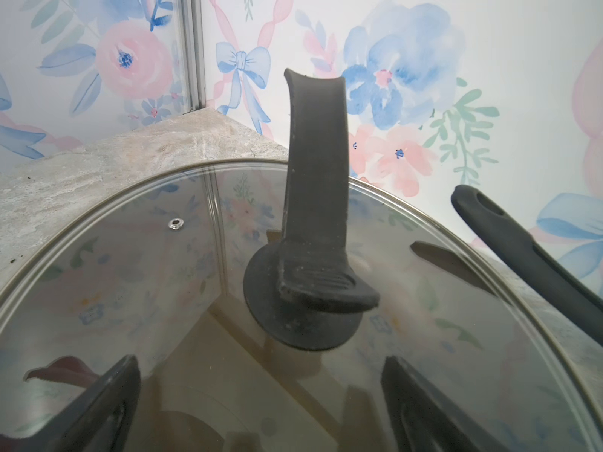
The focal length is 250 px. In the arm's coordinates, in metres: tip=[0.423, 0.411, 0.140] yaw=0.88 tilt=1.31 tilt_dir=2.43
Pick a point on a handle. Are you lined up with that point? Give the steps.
Handle: pixel (560, 289)
Spot straight below the gripper: (250, 444)
Gap right in the image ≈ 0.211 m
Gap up in the image ≈ 0.072 m
Image right, in the arm's axes = (cos(yaw), sin(yaw)) = (cos(0.88), sin(0.88)) = (0.637, 0.771)
Image up, in the arm's axes = (-sin(yaw), cos(yaw)) = (-0.771, 0.637)
Move = gap right × image right + gap up × image up = 0.211 × (0.637, 0.771) + 0.072 × (-0.771, 0.637) = (0.079, 0.209) m
Goal = tip + move = (0.423, 0.411) + (0.079, 0.209) = (0.502, 0.620) m
Length of the move = √(0.079² + 0.209²) = 0.223 m
Lined up (within 0.02 m)? 0.223 ≥ 0.02, so no
